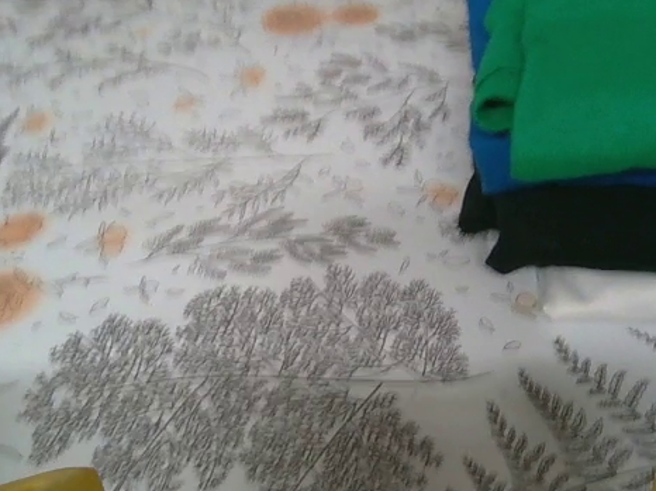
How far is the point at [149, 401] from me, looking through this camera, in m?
Around 0.192 m.
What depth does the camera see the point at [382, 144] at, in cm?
27.5 cm from the camera.
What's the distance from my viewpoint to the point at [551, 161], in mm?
I'd say 155 mm.
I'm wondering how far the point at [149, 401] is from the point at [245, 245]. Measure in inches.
They're about 3.0 in apart.
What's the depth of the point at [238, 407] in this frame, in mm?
Somewhere near 188 mm.
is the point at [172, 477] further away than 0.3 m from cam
No.
